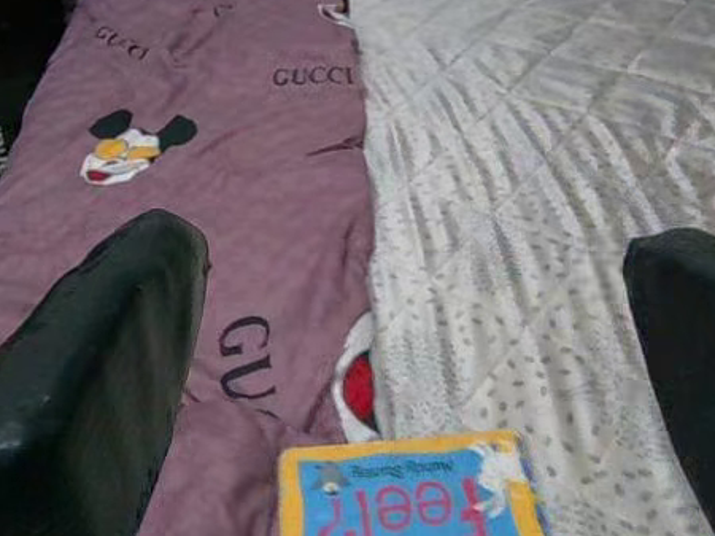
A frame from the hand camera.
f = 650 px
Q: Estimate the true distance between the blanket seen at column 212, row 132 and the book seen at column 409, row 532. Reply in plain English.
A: A string stretched from the blanket seen at column 212, row 132 to the book seen at column 409, row 532 would measure 0.492 m.
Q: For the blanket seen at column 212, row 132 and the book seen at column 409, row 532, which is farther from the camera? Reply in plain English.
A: Between the blanket seen at column 212, row 132 and the book seen at column 409, row 532, the greater distance from the camera belongs to the blanket.
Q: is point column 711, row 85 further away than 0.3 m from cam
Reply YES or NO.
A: YES.
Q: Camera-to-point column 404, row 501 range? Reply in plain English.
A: In this image, the depth of point column 404, row 501 is roughly 0.423 m.
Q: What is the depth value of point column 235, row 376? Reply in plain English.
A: Seen from the camera, point column 235, row 376 lies at a depth of 0.502 m.
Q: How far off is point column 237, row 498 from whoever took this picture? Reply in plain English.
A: The range from the camera to point column 237, row 498 is 0.410 m.
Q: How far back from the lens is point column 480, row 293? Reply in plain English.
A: Looking through the camera, point column 480, row 293 is about 0.548 m away.
